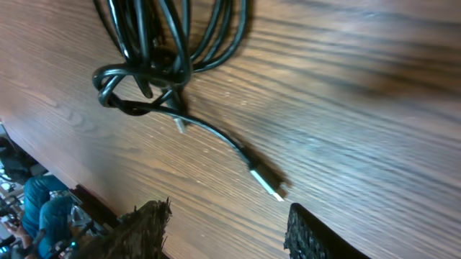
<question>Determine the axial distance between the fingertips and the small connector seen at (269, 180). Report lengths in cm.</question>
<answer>5.9</answer>
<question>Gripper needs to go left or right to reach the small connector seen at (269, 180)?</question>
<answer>right</answer>
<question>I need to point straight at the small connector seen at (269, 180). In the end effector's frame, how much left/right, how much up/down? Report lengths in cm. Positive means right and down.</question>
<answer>(2.8, 2.7)</answer>
